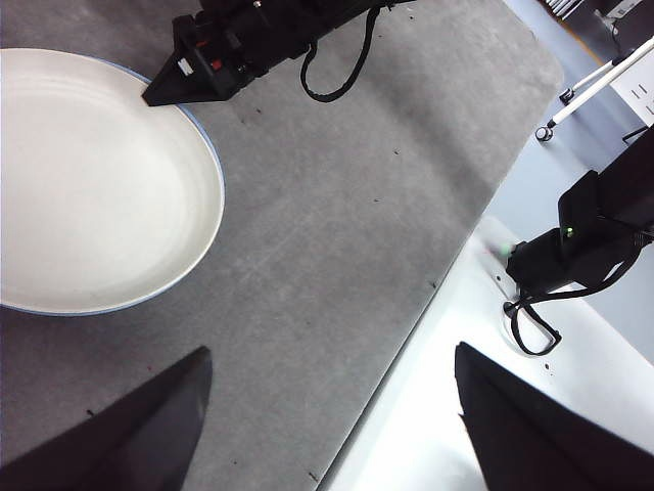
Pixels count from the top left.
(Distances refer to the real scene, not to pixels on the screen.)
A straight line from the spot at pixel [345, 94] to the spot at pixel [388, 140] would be 7.2 centimetres long.
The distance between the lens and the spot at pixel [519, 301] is 51.9 centimetres.
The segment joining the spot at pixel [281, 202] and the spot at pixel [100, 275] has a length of 17.3 centimetres.
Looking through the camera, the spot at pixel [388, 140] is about 53.8 centimetres away.
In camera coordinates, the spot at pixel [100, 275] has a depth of 30.1 centimetres.
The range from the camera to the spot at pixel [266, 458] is 32.9 centimetres.
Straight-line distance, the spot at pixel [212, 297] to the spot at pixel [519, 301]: 34.2 centimetres.
